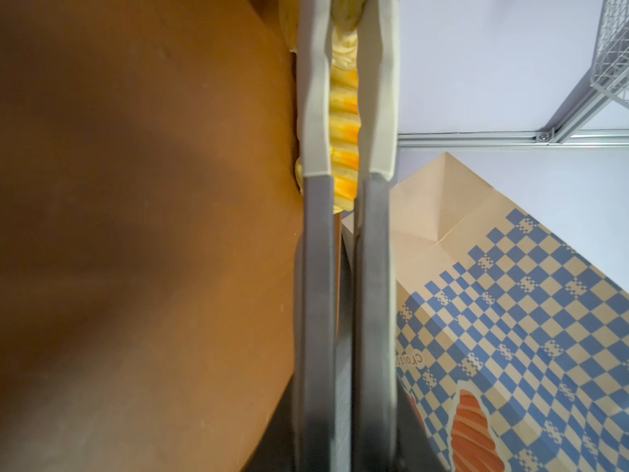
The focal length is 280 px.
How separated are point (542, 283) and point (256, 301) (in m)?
0.24

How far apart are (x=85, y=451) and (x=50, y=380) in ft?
0.08

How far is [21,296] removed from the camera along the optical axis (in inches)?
2.69

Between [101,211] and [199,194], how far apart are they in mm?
35

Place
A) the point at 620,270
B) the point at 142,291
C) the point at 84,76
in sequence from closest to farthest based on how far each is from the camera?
1. the point at 84,76
2. the point at 142,291
3. the point at 620,270

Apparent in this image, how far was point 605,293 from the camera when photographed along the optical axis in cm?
20.2

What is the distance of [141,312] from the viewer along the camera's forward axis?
0.10 m

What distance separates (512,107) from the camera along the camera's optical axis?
1.917 feet

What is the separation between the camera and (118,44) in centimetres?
8.0

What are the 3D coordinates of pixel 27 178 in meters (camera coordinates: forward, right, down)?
(0.067, -0.063, -0.012)

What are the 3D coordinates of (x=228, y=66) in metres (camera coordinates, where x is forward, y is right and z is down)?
(0.119, -0.036, -0.067)

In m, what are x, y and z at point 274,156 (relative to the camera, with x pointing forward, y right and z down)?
(0.159, -0.022, -0.042)

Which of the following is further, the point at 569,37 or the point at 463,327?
the point at 569,37

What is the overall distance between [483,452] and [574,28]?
0.55 m

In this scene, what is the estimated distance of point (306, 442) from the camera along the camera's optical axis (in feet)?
0.20

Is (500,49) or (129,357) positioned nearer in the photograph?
(129,357)

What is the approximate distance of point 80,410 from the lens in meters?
0.08

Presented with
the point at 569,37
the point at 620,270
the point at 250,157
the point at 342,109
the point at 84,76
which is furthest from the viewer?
the point at 620,270

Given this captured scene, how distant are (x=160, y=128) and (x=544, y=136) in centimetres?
86.5

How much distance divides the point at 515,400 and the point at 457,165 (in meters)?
0.21

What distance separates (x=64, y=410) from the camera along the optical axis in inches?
3.09

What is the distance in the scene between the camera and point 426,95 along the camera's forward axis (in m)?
0.59

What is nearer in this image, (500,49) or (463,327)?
(463,327)
